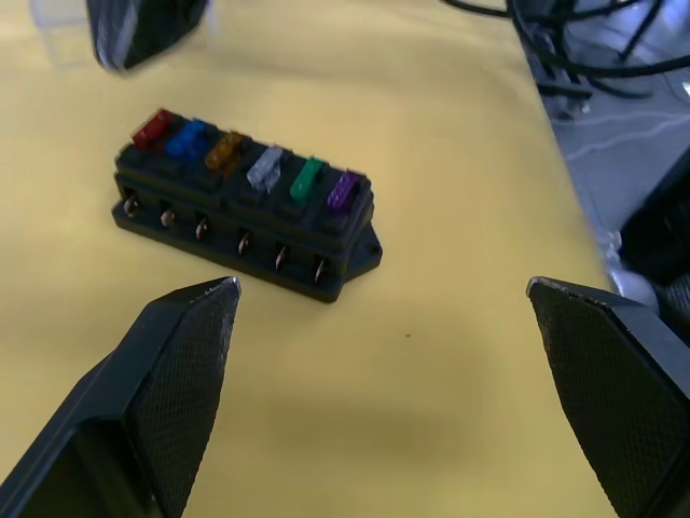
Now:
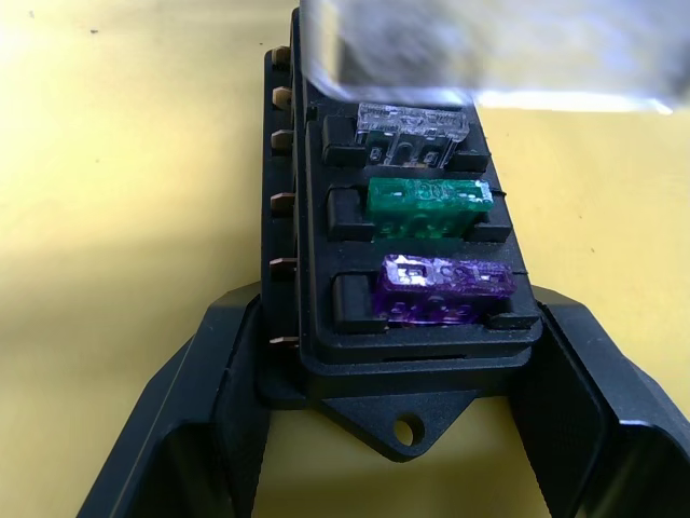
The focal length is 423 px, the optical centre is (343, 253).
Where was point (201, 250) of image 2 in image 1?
hidden
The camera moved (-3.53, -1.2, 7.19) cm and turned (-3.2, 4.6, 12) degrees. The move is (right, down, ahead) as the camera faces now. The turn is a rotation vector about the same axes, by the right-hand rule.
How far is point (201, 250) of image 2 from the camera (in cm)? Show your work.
In image 1: hidden, so can't triangulate
Depth by eye ≈ 10.5 cm
